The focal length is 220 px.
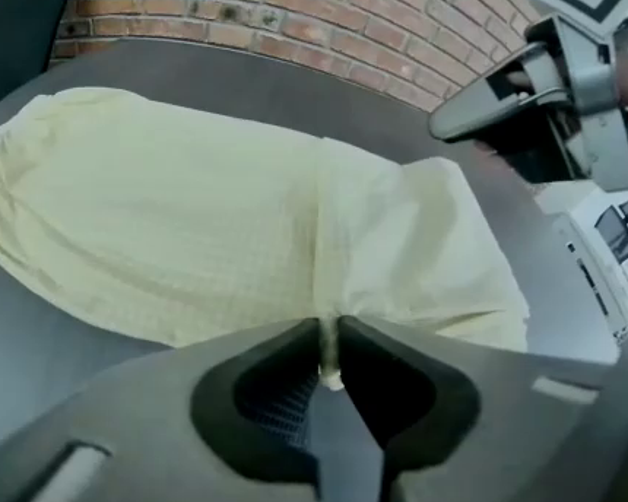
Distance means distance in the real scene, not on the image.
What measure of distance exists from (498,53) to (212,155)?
2.530 ft

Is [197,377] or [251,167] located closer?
[197,377]

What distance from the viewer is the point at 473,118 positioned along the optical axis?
4.52 inches

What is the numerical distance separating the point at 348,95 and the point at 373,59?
0.529ft

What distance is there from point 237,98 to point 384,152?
0.23 meters

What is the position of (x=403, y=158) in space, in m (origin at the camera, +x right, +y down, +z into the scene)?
(0.134, -0.135, 0.291)

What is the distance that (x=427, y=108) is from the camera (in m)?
0.51

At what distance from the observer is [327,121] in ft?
0.94

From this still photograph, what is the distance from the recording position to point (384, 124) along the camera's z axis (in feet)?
1.15

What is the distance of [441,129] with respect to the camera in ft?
0.47

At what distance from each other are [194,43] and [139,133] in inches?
17.43

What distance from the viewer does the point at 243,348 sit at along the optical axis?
0.08m

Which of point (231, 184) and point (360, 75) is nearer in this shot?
point (231, 184)

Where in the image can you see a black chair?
(18,21)

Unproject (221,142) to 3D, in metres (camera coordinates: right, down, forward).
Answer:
(-0.088, -0.098, 0.182)

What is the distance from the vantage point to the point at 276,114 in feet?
0.84

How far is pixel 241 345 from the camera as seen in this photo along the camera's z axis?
0.276 ft

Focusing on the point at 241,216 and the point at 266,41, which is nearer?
the point at 241,216
